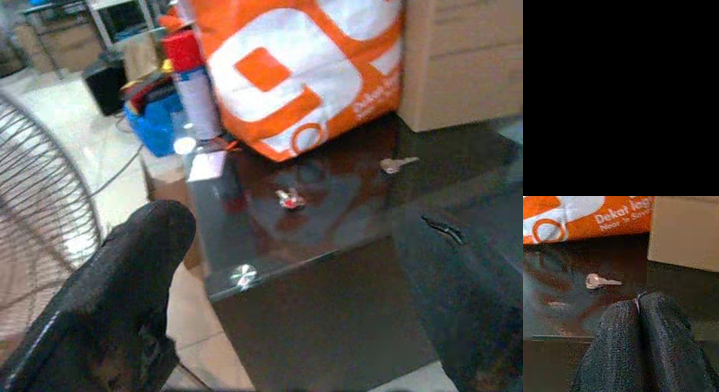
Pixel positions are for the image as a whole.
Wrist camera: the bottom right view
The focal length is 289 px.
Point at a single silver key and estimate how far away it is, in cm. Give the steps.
Location: (602, 281)
Opposite edges: (585, 281), (620, 281)
Span in the image = 620 - 585 = 35 px
Real span ≈ 5.4 cm
Depth = focal length * real span / span in the image = 289 * 5.4 / 35 = 44.6 cm
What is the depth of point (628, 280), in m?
0.444
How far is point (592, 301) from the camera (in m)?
0.417
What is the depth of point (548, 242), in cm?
51.2
